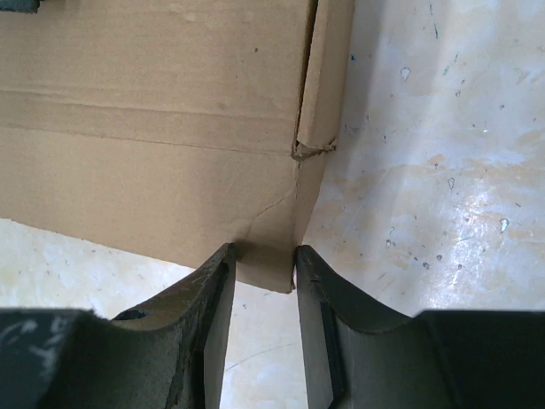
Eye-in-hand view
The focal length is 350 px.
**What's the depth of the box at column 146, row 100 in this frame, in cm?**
Looks like 14.5 centimetres.

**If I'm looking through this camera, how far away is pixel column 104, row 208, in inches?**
6.6 inches from the camera.

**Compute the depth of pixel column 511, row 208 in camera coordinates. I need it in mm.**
It's about 159 millimetres away.

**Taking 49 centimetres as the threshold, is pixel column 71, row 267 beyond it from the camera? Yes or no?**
no

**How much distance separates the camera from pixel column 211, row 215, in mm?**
Its depth is about 149 millimetres.

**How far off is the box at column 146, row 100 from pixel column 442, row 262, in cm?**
Estimated: 15.7 centimetres.

